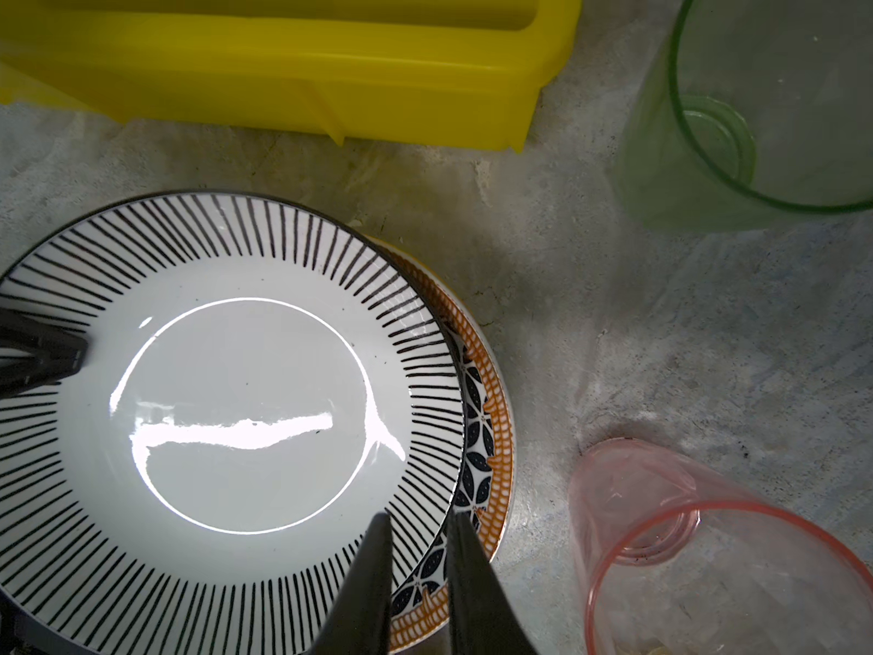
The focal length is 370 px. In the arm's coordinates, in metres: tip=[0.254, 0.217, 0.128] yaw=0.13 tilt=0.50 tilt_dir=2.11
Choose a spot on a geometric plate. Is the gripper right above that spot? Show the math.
Geometric plate: pixel (474, 408)
Going straight down, the gripper lands at: (448, 438)
Offset right in the picture ≈ 0.012 m
Offset up in the picture ≈ 0.013 m
Picture right, in the arm's axes = (cos(yaw), sin(yaw)) = (cos(0.13), sin(0.13)) = (0.992, 0.130)
Picture up, in the arm's axes = (-sin(yaw), cos(yaw)) = (-0.130, 0.992)
Move = offset right * picture right + offset up * picture up = 0.012 * (0.992, 0.130) + 0.013 * (-0.130, 0.992) = (0.010, 0.014) m
Target = tip + move = (0.254, 0.217) + (0.010, 0.014) = (0.264, 0.231) m
Distance to move = sqrt(0.010^2 + 0.014^2) = 0.017 m
Lined up (within 0.02 m)? 0.017 < 0.02, so yes
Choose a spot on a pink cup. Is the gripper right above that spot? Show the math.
Pink cup: pixel (701, 545)
Going straight down, the gripper lands at: (448, 438)
Offset right in the picture ≈ 0.126 m
Offset up in the picture ≈ -0.060 m
Picture right, in the arm's axes = (cos(yaw), sin(yaw)) = (cos(0.13), sin(0.13)) = (0.992, 0.130)
Picture up, in the arm's axes = (-sin(yaw), cos(yaw)) = (-0.130, 0.992)
Move = offset right * picture right + offset up * picture up = 0.126 * (0.992, 0.130) + (-0.060) * (-0.130, 0.992) = (0.133, -0.043) m
Target = tip + move = (0.254, 0.217) + (0.133, -0.043) = (0.387, 0.174) m
Distance to move = sqrt(0.133^2 + (-0.043)^2) = 0.140 m
Lined up (within 0.02 m)? 0.140 >= 0.02, so no
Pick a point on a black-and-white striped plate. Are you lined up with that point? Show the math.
Black-and-white striped plate: pixel (243, 408)
Going straight down, the gripper lands at: (448, 438)
Offset right in the picture ≈ -0.100 m
Offset up in the picture ≈ 0.010 m
Picture right, in the arm's axes = (cos(yaw), sin(yaw)) = (cos(0.13), sin(0.13)) = (0.992, 0.130)
Picture up, in the arm's axes = (-sin(yaw), cos(yaw)) = (-0.130, 0.992)
Move = offset right * picture right + offset up * picture up = -0.100 * (0.992, 0.130) + 0.010 * (-0.130, 0.992) = (-0.101, -0.003) m
Target = tip + move = (0.254, 0.217) + (-0.101, -0.003) = (0.153, 0.214) m
Distance to move = sqrt((-0.101)^2 + (-0.003)^2) = 0.101 m
Lined up (within 0.02 m)? 0.101 >= 0.02, so no
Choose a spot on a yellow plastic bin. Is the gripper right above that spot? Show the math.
Yellow plastic bin: pixel (276, 74)
Going straight down, the gripper lands at: (448, 438)
Offset right in the picture ≈ -0.055 m
Offset up in the picture ≈ 0.130 m
Picture right, in the arm's axes = (cos(yaw), sin(yaw)) = (cos(0.13), sin(0.13)) = (0.992, 0.130)
Picture up, in the arm's axes = (-sin(yaw), cos(yaw)) = (-0.130, 0.992)
Move = offset right * picture right + offset up * picture up = -0.055 * (0.992, 0.130) + 0.130 * (-0.130, 0.992) = (-0.071, 0.122) m
Target = tip + move = (0.254, 0.217) + (-0.071, 0.122) = (0.183, 0.339) m
Distance to move = sqrt((-0.071)^2 + 0.122^2) = 0.141 m
Lined up (within 0.02 m)? 0.141 >= 0.02, so no
